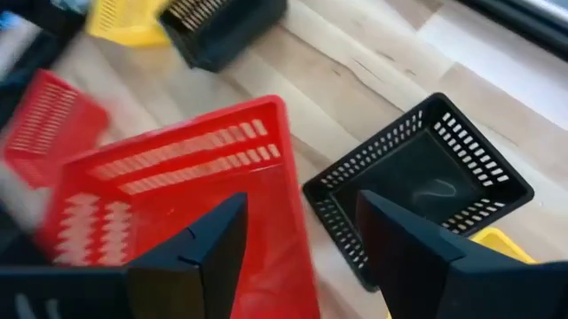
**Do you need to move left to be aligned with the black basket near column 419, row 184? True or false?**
False

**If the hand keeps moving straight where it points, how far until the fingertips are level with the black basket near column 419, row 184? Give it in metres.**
Around 0.172 meters

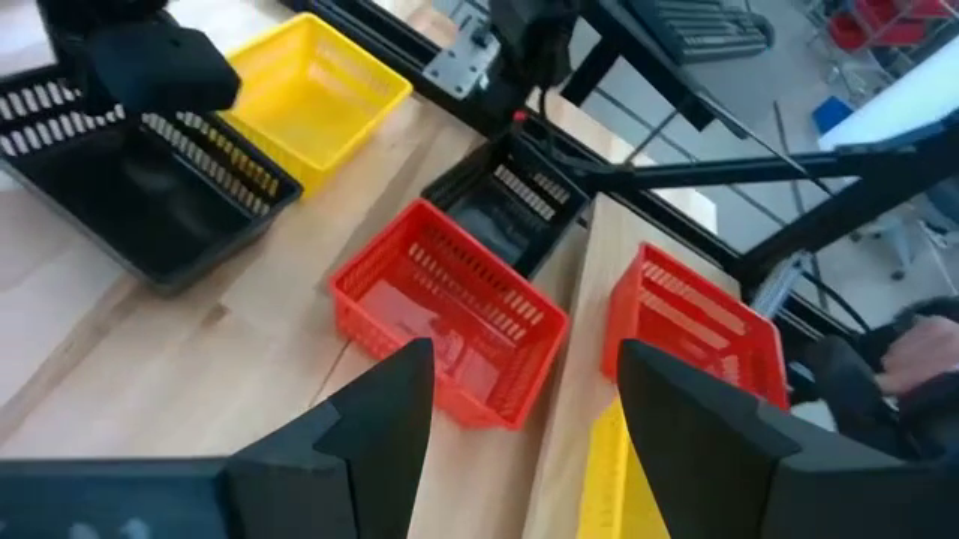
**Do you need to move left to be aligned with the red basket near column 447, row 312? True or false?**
True

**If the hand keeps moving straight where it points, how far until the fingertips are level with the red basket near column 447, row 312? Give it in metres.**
Around 0.266 meters

